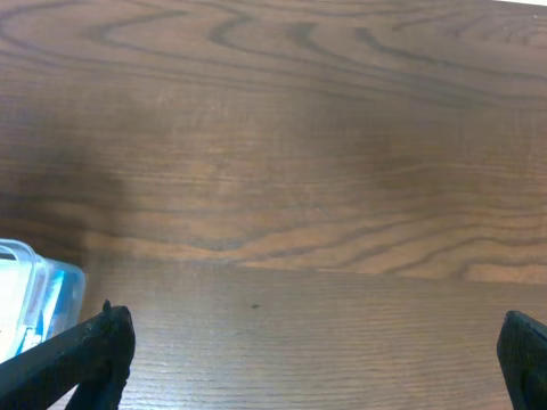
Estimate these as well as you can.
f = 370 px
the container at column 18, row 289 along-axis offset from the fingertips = 6.2 inches
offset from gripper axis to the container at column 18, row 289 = left by 9.1 inches, down by 4.3 inches
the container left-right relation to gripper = left
